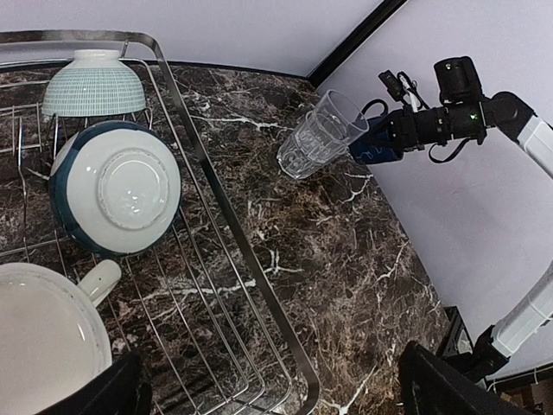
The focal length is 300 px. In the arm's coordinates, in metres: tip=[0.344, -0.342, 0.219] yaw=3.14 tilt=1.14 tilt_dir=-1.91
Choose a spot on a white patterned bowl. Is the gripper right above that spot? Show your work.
White patterned bowl: at (95, 86)
Going straight down, the gripper lands at: (148, 372)
Error right in the picture ≈ -0.122 m
Error up in the picture ≈ 0.198 m
Picture right, in the arm's axes = (cos(yaw), sin(yaw)) = (cos(3.14), sin(3.14)) = (-1.000, 0.002)
Picture up, in the arm's axes = (-sin(yaw), cos(yaw)) = (-0.002, -1.000)
Move = error right × picture right + error up × picture up = -0.122 × (-1.000, 0.002) + 0.198 × (-0.002, -1.000) = (0.122, -0.198) m
Goal = tip + move = (0.344, -0.342) + (0.122, -0.198) = (0.466, -0.540) m
Distance to move = √(0.122² + (-0.198)²) = 0.233 m
Lined up (within 0.02 m)? 0.233 ≥ 0.02, so no
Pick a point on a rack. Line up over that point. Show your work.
Rack: at (193, 303)
Going straight down, the gripper lands at: (148, 372)
Error right in the picture ≈ 0.039 m
Error up in the picture ≈ 0.079 m
Picture right, in the arm's axes = (cos(yaw), sin(yaw)) = (cos(3.14), sin(3.14)) = (-1.000, 0.002)
Picture up, in the arm's axes = (-sin(yaw), cos(yaw)) = (-0.002, -1.000)
Move = error right × picture right + error up × picture up = 0.039 × (-1.000, 0.002) + 0.079 × (-0.002, -1.000) = (-0.039, -0.079) m
Goal = tip + move = (0.344, -0.342) + (-0.039, -0.079) = (0.305, -0.421) m
Distance to move = √((-0.039)² + (-0.079)²) = 0.088 m
Lined up to begin with (within 0.02 m)? 0.088 ≥ 0.02, so no
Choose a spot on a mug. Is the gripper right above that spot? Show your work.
Mug: at (54, 341)
Going straight down, the gripper lands at: (148, 372)
Error right in the picture ≈ -0.080 m
Error up in the picture ≈ 0.002 m
Picture right, in the arm's axes = (cos(yaw), sin(yaw)) = (cos(3.14), sin(3.14)) = (-1.000, 0.002)
Picture up, in the arm's axes = (-sin(yaw), cos(yaw)) = (-0.002, -1.000)
Move = error right × picture right + error up × picture up = -0.080 × (-1.000, 0.002) + 0.002 × (-0.002, -1.000) = (0.080, -0.002) m
Goal = tip + move = (0.344, -0.342) + (0.080, -0.002) = (0.424, -0.344) m
Distance to move = √(0.080² + (-0.002)²) = 0.080 m
Lined up (within 0.02 m)? 0.080 ≥ 0.02, so no
